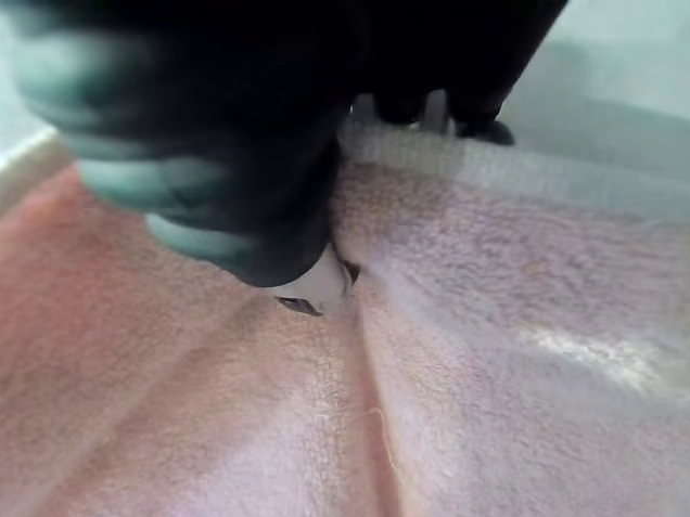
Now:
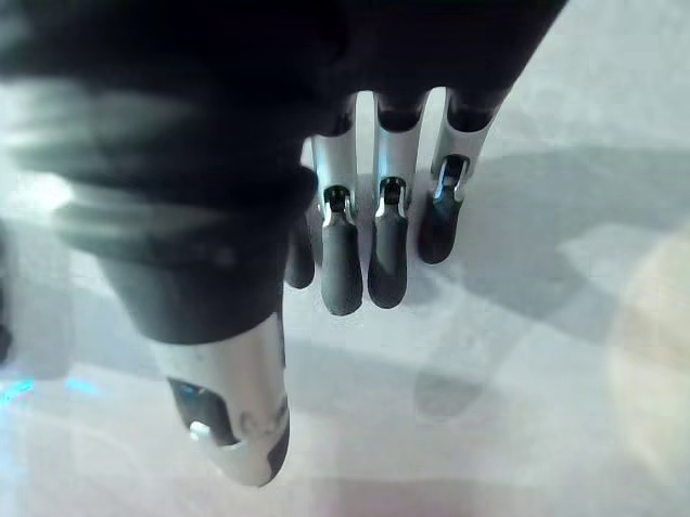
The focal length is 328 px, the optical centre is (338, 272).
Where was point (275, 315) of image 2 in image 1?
on the gripper
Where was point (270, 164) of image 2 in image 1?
on the gripper
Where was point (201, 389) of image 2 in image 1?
on the gripper
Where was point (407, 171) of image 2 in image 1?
moved
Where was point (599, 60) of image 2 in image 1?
out of view
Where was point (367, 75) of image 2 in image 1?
on the gripper
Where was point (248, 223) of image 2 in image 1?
on the gripper
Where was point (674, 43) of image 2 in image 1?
out of view
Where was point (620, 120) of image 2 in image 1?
out of view
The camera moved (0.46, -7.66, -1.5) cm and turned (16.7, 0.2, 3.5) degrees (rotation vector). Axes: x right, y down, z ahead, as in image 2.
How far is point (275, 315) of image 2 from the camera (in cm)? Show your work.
Match in image 1: it moves with the camera, so can't triangulate
Depth ≈ 6.3 cm
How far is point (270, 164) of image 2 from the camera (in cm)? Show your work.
Match in image 1: it moves with the camera, so can't triangulate
Depth ≈ 4.8 cm
